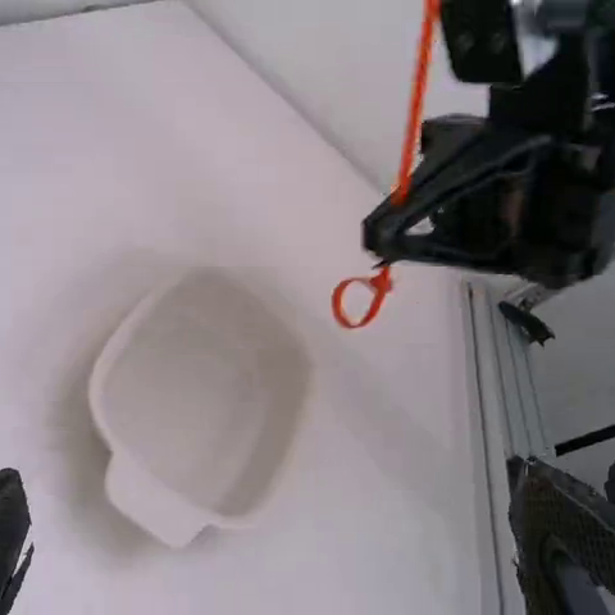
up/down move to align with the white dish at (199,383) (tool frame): 14.1 cm down.
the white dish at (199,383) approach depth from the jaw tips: 24.3 cm.
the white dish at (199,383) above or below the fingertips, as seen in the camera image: Above.
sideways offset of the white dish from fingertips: 5.2 cm to the left.
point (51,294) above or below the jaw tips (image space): Above.
